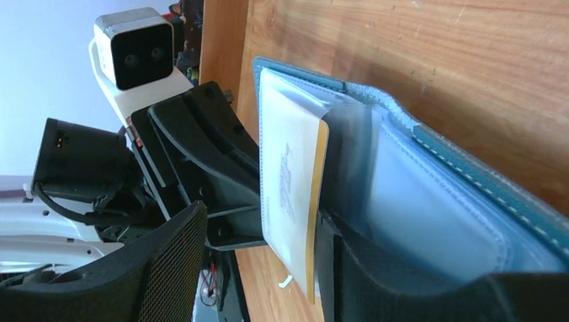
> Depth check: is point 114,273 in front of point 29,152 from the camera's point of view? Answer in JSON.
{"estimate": true}
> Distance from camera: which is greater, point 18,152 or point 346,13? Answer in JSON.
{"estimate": "point 18,152"}
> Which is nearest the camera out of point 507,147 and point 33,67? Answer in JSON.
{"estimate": "point 507,147"}
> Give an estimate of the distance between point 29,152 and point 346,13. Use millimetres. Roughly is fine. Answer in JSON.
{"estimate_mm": 783}
